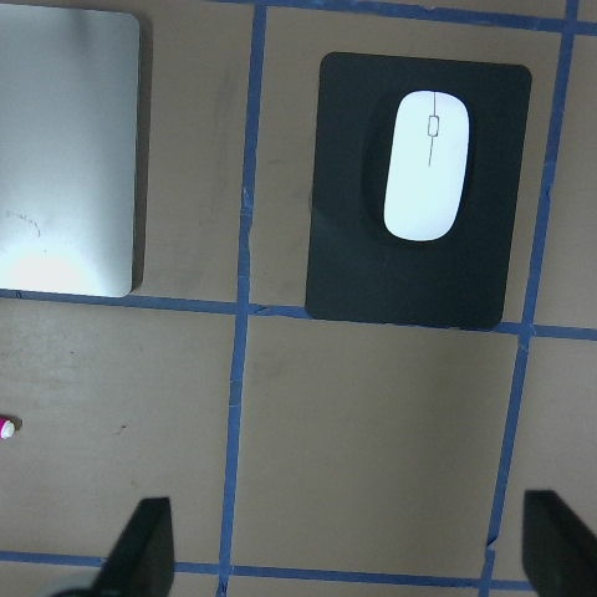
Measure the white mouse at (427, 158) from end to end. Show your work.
Real span ≈ 11.2 cm
Opposite edges: (417, 240), (437, 92)
Span in the image = √((437 − 417)² + (240 − 92)²) = 149 px
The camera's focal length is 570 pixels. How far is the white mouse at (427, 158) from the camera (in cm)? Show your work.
Distance from the camera = focal length × real span / span in the image = 570 × 11.2 / 149 = 42.8 cm
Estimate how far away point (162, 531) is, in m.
0.135
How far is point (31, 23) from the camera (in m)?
0.426
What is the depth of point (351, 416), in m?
0.495
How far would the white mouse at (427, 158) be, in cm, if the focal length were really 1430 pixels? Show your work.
Distance from the camera = focal length × real span / span in the image = 1430 × 11.2 / 149 = 107.5 cm
